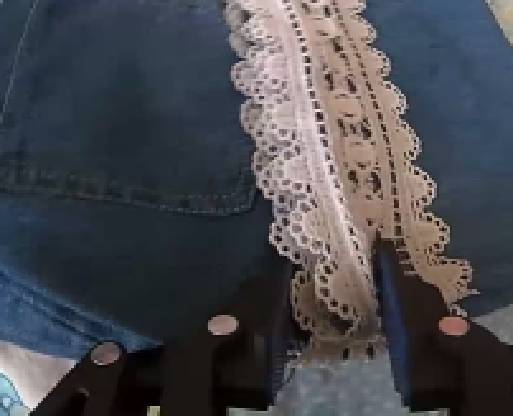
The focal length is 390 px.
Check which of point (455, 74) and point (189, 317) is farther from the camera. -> point (455, 74)
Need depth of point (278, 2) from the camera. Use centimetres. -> 15
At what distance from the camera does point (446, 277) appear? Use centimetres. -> 12
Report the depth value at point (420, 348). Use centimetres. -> 7
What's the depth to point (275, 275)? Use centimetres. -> 10
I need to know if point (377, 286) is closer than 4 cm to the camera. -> no
